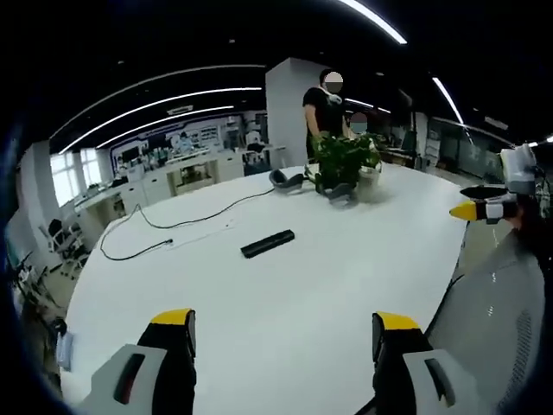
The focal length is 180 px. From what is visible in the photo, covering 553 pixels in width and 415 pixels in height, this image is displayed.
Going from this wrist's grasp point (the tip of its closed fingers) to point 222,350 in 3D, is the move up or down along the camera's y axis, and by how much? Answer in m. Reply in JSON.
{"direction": "down", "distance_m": 0.155}

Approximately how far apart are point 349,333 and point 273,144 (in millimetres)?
3543

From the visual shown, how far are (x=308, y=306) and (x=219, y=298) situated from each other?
0.174 m

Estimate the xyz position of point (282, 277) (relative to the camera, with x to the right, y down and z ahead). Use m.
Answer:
(-0.005, 0.117, 0.374)

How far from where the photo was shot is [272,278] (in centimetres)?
37.0

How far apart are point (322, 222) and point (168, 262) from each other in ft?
1.553

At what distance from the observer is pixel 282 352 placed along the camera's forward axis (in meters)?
0.226

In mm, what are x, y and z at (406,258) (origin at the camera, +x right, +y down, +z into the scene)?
(302, 91, 378)

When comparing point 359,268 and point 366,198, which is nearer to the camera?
point 359,268

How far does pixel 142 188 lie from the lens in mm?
1888

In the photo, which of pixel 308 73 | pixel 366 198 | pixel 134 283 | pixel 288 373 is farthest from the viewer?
pixel 308 73

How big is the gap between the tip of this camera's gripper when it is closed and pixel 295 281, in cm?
24.8

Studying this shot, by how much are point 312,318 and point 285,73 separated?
11.345ft

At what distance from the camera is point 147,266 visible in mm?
405

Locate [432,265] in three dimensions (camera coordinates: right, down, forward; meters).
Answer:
(0.363, 0.110, 0.334)

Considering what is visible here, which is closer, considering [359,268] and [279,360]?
[279,360]

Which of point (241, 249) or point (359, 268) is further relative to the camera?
point (241, 249)

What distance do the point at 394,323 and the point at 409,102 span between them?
6.637 ft

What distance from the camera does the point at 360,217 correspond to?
574 mm

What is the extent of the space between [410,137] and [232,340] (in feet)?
6.499

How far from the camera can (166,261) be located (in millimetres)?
428

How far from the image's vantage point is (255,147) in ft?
9.096

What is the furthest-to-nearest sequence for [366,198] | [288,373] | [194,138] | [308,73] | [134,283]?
[194,138] > [308,73] > [366,198] > [134,283] > [288,373]

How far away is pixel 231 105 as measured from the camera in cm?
369.7

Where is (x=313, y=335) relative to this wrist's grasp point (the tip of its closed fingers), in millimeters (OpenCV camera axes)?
(47, 131, 125)

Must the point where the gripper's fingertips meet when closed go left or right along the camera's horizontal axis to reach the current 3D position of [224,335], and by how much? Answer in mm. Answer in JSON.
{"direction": "left", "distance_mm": 101}

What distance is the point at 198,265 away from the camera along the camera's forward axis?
0.413 metres
